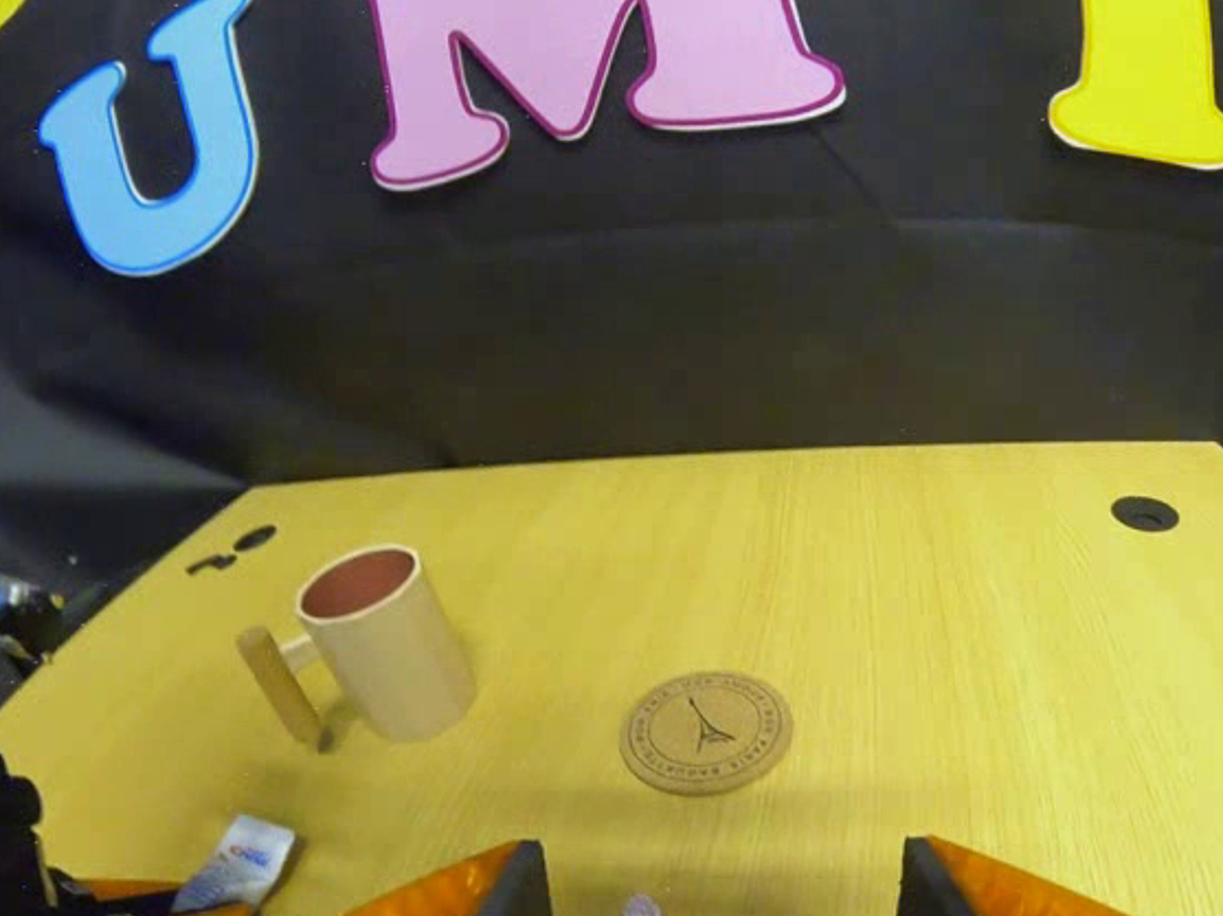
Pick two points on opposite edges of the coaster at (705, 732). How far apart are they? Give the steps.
True size ~ 8.7 cm
Edge pixels: (622, 734), (791, 734)
Size in the image = 791 - 622 = 169 px
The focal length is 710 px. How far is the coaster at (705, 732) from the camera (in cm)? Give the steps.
Depth = focal length * true size / size in the image = 710 * 8.7 / 169 = 36.6 cm
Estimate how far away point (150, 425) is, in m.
0.65
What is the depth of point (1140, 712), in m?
0.30
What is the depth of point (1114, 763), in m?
0.28
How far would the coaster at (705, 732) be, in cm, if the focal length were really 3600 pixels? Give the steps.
Depth = focal length * true size / size in the image = 3600 * 8.7 / 169 = 185.3 cm
